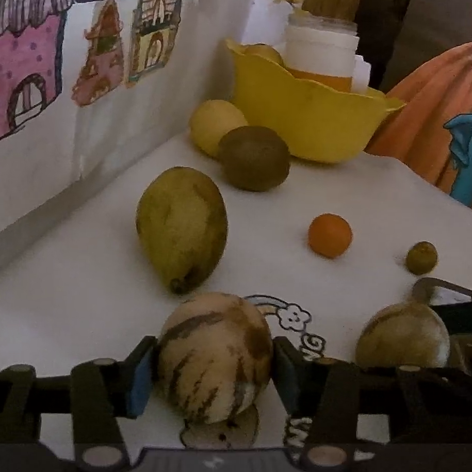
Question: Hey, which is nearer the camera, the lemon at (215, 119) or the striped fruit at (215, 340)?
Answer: striped fruit

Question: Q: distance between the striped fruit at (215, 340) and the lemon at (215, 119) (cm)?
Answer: 25.3

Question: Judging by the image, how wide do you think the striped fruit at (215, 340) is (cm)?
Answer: 4.1

